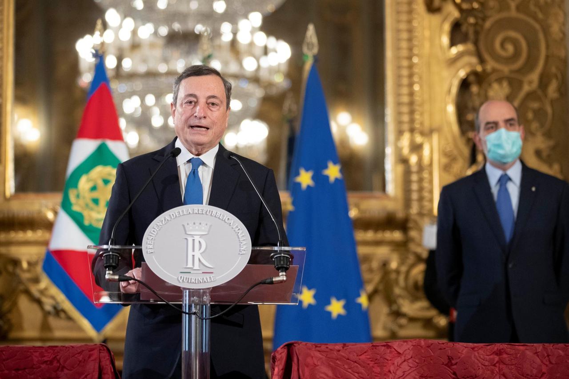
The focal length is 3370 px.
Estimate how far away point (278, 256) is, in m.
8.220
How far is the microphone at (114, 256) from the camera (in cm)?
820.6
